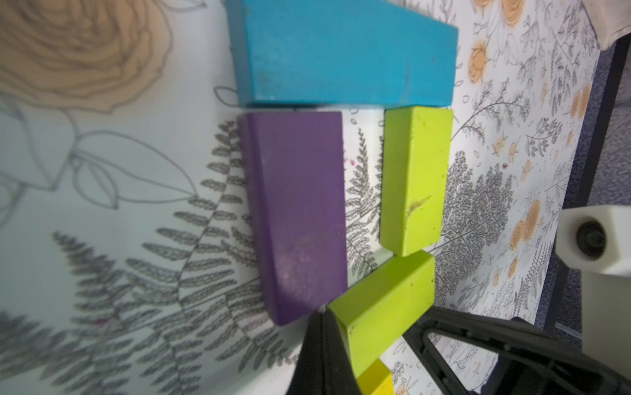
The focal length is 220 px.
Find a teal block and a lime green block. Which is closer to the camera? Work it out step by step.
Teal block: at (341, 55), depth ≈ 6.3 cm
Lime green block: at (413, 177), depth ≈ 9.2 cm
Compare the depths: 6.3 < 9.2
Answer: teal block
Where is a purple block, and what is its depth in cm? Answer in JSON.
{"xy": [296, 212], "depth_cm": 6.4}
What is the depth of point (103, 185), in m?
0.05
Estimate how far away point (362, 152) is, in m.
0.09
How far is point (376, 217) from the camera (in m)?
0.11
